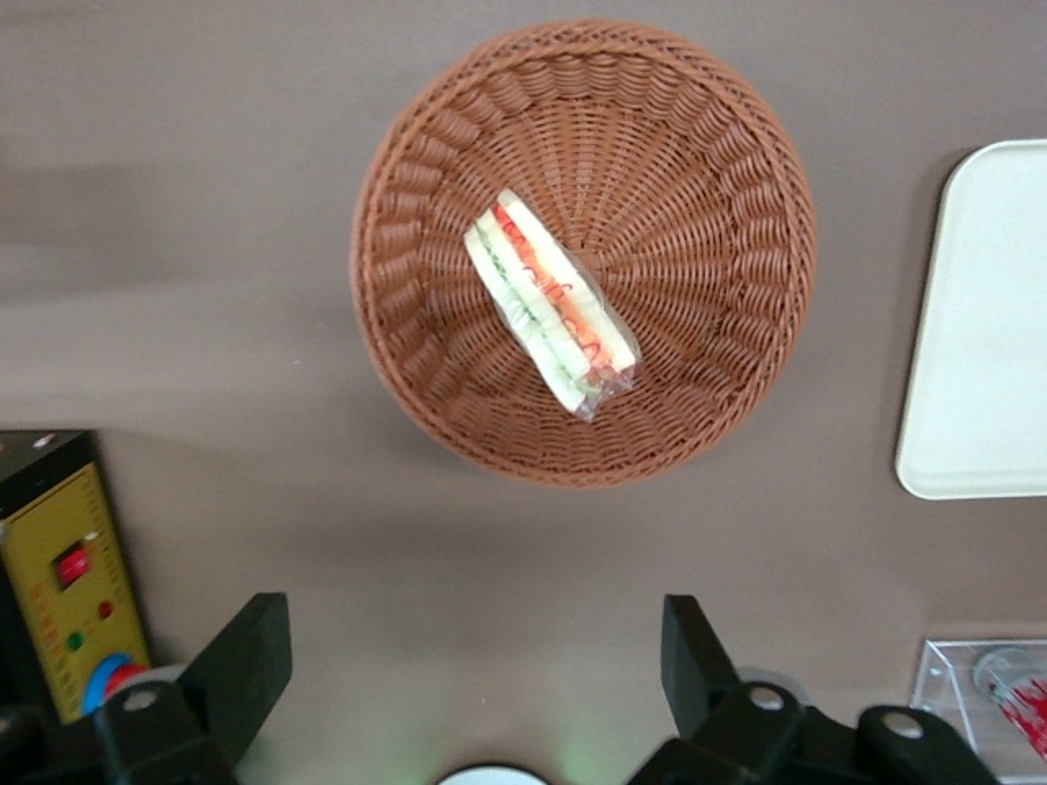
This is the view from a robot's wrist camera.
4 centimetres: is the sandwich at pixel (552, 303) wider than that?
Yep
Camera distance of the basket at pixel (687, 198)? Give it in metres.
0.422 metres.
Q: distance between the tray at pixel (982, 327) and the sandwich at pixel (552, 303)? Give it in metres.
Somewhere around 0.335 metres.
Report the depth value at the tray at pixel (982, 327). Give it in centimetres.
Roughly 46.4 centimetres from the viewpoint.
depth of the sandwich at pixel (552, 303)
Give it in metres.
Roughly 0.368 metres.
